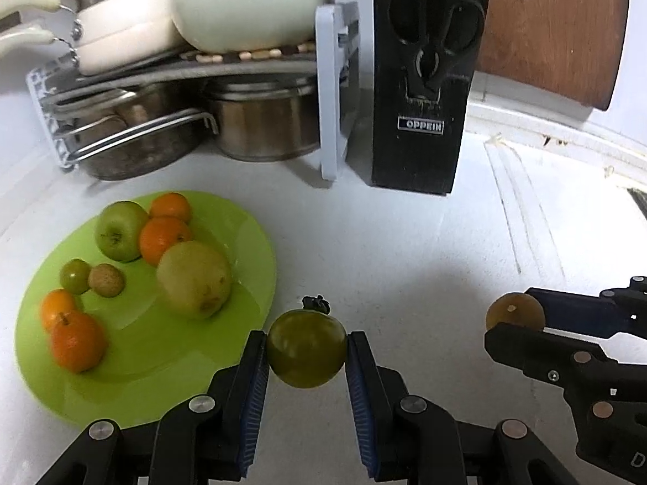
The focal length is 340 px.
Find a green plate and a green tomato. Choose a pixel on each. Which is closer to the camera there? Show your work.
Green plate: at (161, 359), depth ≈ 19.3 cm
Green tomato: at (305, 342), depth ≈ 10.6 cm
Comparison: 10.6 < 19.3
Answer: green tomato
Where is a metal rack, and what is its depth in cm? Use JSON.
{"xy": [54, 82], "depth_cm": 31.5}
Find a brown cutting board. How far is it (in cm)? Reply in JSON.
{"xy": [557, 35], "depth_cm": 26.4}
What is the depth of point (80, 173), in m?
0.394
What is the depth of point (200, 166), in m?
0.373
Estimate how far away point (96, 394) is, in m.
0.165
